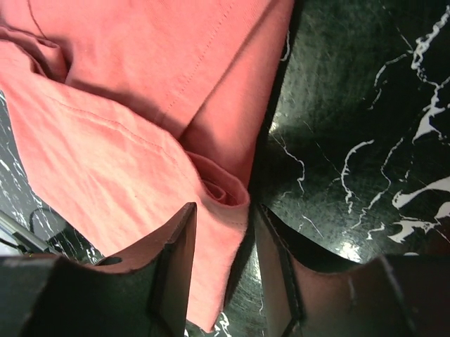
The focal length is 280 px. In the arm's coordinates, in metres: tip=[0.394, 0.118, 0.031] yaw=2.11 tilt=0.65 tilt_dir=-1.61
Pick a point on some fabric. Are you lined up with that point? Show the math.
Fabric: at (138, 97)
Going straight down, the gripper lands at: (224, 207)
Gap right in the image: about -0.066 m
Gap up in the image: about 0.049 m
Image right, in the arm's axes = (cos(yaw), sin(yaw)) = (cos(2.11), sin(2.11)) = (-0.513, 0.858)
Image up, in the arm's axes = (-sin(yaw), cos(yaw)) = (-0.858, -0.513)
Move = gap right * image right + gap up * image up = -0.066 * (-0.513, 0.858) + 0.049 * (-0.858, -0.513) = (-0.008, -0.082) m
New position = tip + move = (0.394, 0.118) + (-0.008, -0.082) = (0.386, 0.036) m
Distance to move = sqrt((-0.008)^2 + (-0.082)^2) = 0.082 m
Lined up (within 0.02 m)? 0.082 >= 0.02, so no
